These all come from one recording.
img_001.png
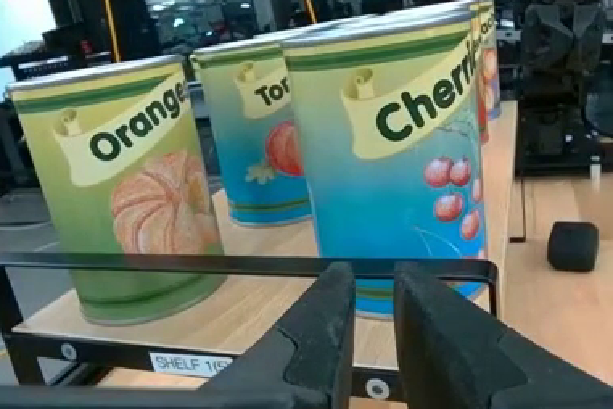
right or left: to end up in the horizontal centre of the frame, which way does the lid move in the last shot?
Right
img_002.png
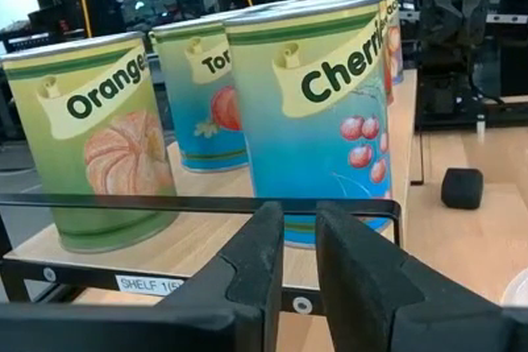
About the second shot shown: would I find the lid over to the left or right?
Left
